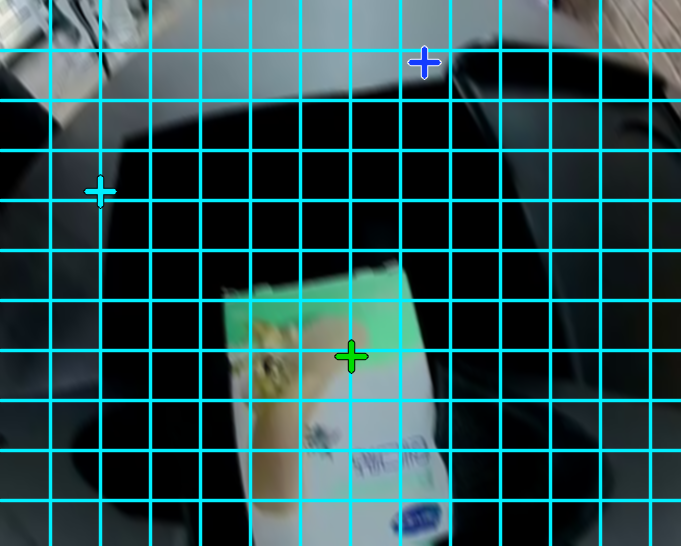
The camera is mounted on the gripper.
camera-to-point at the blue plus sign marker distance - 0.174 m.
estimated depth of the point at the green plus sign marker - 0.099 m.
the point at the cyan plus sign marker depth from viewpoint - 0.141 m.
